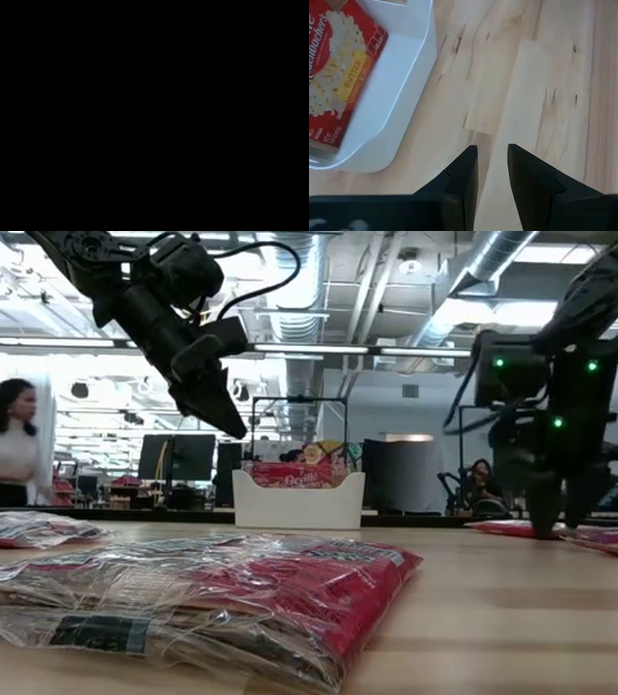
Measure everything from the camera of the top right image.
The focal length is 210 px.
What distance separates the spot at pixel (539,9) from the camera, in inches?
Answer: About 12.2 inches.
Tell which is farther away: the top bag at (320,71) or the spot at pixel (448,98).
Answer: The spot at pixel (448,98).
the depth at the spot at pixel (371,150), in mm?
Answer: About 175 millimetres.
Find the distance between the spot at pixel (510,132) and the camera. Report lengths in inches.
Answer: About 9.3 inches.
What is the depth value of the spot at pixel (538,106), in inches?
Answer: About 9.7 inches.
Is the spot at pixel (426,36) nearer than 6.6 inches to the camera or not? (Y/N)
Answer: N.
